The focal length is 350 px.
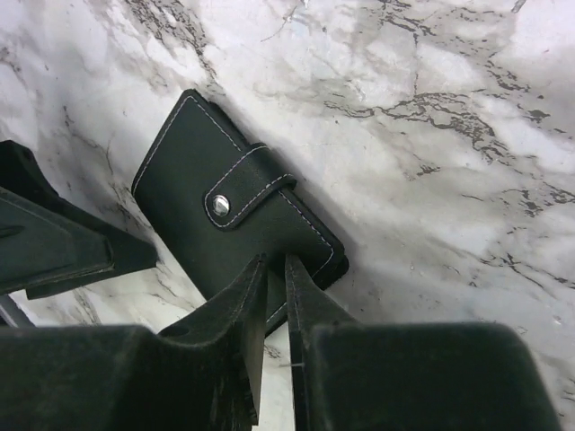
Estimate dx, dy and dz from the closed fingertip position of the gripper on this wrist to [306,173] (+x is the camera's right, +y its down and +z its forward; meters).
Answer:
(0.013, -0.039, 0.003)

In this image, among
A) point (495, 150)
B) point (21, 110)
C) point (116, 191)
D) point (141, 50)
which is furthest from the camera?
point (21, 110)

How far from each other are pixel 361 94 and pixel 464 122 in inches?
1.52

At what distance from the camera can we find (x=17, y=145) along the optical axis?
220mm

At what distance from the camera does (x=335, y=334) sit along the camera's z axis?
0.03 meters

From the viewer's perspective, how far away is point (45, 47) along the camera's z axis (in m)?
0.24

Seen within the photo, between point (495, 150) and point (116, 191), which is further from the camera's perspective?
point (116, 191)

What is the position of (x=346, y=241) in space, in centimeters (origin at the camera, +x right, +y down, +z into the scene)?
(2.4, 1.0, 14.8)

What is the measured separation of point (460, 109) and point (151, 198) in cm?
15.0

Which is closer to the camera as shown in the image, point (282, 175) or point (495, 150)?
point (495, 150)

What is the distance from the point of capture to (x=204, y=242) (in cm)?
17.2

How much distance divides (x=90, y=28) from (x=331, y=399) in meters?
0.25

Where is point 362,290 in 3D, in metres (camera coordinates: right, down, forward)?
(0.031, 0.031, 0.149)

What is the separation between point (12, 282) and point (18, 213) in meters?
0.03

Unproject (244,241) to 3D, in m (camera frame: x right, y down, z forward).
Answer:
(-0.020, 0.010, 0.158)

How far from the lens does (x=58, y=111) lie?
0.24 m

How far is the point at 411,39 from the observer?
0.12 metres

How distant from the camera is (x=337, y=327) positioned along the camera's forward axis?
33 millimetres

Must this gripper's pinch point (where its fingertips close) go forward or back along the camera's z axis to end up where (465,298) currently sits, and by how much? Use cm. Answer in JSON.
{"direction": "back", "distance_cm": 2.1}

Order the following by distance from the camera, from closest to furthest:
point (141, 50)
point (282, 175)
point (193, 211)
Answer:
point (282, 175) < point (193, 211) < point (141, 50)

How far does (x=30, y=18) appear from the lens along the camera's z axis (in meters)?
0.24

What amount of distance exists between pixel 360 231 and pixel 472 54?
0.07 metres

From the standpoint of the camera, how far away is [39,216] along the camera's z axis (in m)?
0.15

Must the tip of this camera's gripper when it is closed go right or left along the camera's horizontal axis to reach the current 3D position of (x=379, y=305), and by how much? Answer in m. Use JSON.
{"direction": "right", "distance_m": 0.043}

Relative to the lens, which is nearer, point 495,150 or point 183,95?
point 495,150

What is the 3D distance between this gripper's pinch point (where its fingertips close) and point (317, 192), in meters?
0.04

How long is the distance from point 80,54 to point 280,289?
0.648 feet
